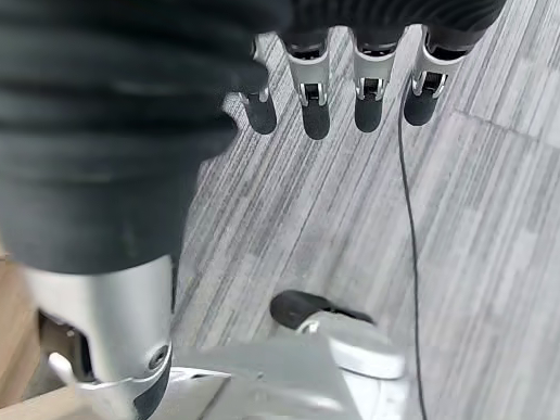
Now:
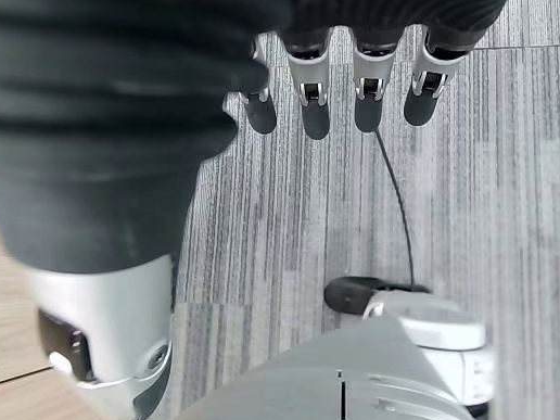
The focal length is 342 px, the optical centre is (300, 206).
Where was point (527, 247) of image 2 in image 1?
[475, 318]
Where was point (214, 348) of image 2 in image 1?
hidden
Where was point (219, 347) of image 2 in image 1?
hidden
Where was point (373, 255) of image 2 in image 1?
[335, 271]
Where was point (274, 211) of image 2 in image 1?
[260, 194]
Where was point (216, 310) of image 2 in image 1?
hidden
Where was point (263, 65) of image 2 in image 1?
on the gripper
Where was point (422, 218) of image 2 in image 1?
[392, 255]
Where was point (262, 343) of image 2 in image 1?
[199, 312]
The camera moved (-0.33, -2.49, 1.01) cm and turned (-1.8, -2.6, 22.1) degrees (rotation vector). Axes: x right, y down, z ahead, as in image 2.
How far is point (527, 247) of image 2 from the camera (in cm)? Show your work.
In image 1: (475, 318)
Lens distortion: small
With the camera's turn undone = (475, 318) rotated by (1.8, 2.6, -22.1) degrees = (522, 231)
Disparity in y = 231 − 247 = -16 px
Pixels from centre = 231 − 206 = 25 px
Depth = (focal length × move down − pixels from centre × move ahead) ÷ disparity = (342 × (-2.49) − 25 × 1.01) ÷ (-16) = (-851.58 − 25.25) ÷ (-16) = -876.83 ÷ (-16) = 54.8 cm
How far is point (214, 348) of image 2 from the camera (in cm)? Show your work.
In image 1: hidden, so can't triangulate
Estimated depth ≈ 61.2 cm
